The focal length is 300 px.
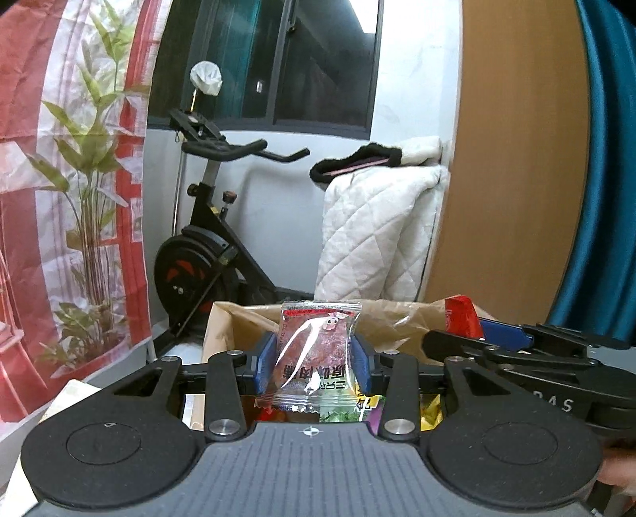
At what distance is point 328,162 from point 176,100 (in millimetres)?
1029

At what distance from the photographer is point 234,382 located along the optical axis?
3.16 inches

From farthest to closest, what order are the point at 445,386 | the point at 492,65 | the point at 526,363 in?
the point at 492,65
the point at 526,363
the point at 445,386

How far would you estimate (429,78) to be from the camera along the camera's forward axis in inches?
35.66

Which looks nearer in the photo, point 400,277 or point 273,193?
point 400,277

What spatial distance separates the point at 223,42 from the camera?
4.182ft

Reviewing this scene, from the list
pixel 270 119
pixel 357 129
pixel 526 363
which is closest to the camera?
pixel 526 363

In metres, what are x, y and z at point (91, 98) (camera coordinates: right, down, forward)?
(-0.585, -0.450, 0.528)

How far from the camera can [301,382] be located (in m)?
0.12

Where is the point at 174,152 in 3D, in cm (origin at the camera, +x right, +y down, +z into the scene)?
(-67.2, -57.1, 127.6)

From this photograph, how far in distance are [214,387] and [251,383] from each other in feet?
0.07

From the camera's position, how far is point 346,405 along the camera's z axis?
0.12 metres

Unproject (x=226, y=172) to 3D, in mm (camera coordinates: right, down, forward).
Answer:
(-396, -449, 1307)

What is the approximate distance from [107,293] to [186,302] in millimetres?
441

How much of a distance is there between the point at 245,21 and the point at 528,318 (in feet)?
6.05

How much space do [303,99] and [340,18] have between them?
1.570 feet

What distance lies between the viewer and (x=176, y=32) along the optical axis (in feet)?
3.57

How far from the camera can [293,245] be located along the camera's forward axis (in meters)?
1.28

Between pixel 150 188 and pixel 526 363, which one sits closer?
pixel 526 363

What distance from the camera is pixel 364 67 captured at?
3.587 ft

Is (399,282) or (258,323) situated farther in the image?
(399,282)

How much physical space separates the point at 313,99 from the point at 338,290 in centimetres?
95.7

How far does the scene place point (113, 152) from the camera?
0.67 metres
